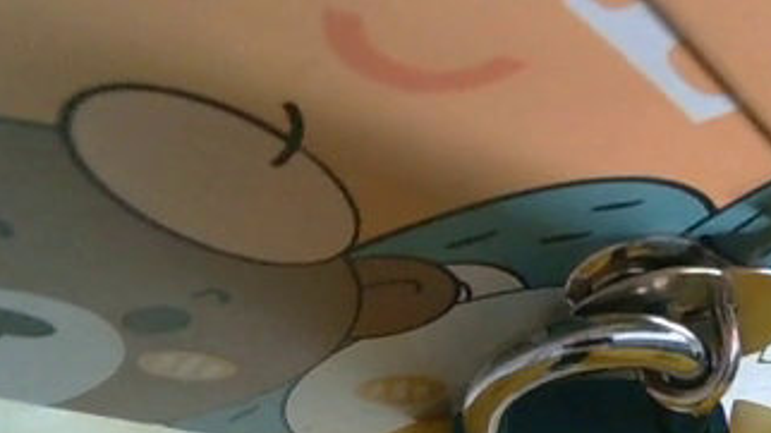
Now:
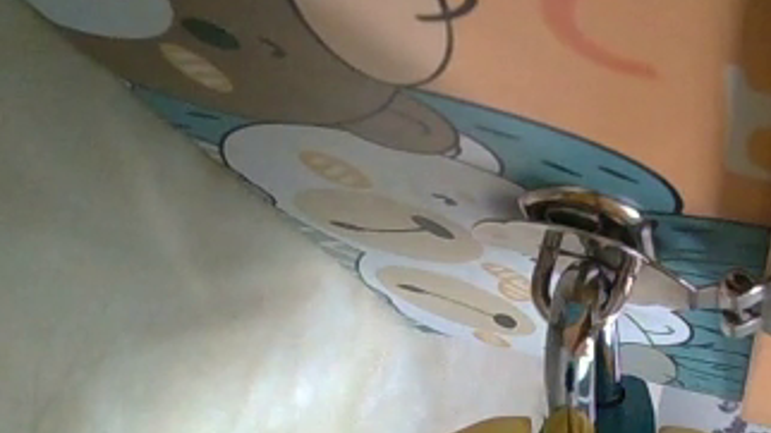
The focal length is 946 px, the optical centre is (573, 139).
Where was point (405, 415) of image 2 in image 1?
out of view
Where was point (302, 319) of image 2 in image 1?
out of view
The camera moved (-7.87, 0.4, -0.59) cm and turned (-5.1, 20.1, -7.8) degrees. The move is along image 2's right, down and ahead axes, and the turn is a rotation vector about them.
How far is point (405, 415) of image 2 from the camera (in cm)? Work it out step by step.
Same point in image 1: out of view, so can't triangulate
Depth: about 17.2 cm
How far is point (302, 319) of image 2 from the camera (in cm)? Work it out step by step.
Same point in image 1: out of view, so can't triangulate
Depth: about 12.8 cm
